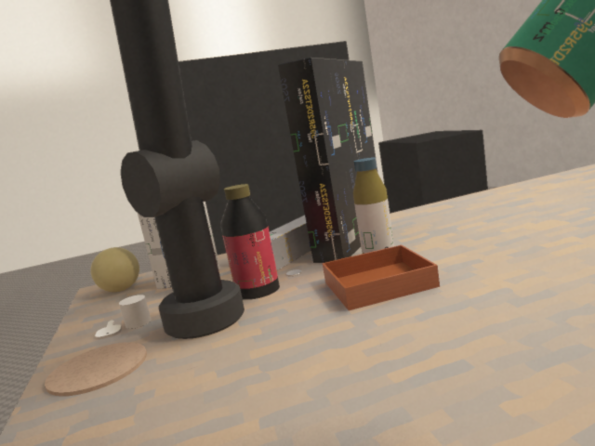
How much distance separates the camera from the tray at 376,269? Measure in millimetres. 622 mm
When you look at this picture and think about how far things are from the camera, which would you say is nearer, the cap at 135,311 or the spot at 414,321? the spot at 414,321
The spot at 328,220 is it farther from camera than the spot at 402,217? no
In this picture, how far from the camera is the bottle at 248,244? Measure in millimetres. 595 mm
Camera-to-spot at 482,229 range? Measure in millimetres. 717 mm
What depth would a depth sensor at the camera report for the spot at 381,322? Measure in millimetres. 477 mm
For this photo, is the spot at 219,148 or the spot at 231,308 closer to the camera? the spot at 231,308
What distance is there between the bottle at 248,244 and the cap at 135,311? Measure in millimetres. 153 mm
